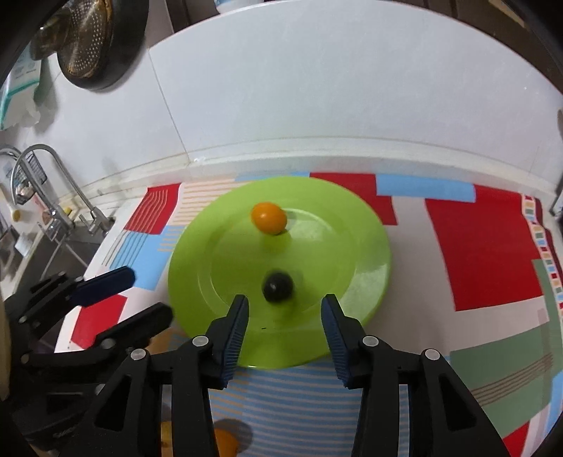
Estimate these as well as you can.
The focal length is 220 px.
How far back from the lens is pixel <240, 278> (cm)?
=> roughly 20.4 centimetres
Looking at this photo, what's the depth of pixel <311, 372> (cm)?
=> roughly 14.4 centimetres
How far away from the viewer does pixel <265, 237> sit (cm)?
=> roughly 23.1 centimetres
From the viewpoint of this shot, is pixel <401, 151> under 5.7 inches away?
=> no
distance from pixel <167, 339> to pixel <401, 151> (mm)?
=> roughly 344 millimetres
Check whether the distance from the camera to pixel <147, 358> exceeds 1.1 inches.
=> yes
